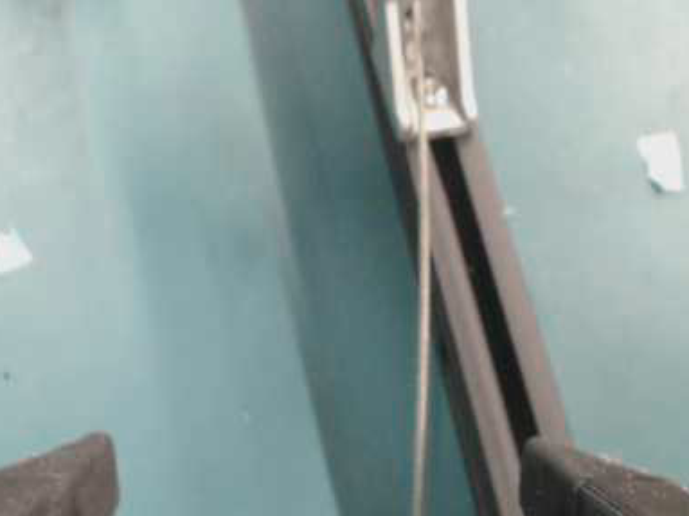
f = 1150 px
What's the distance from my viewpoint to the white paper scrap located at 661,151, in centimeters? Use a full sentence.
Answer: Measured from the camera, the white paper scrap located at 661,151 is 31.5 centimeters away.
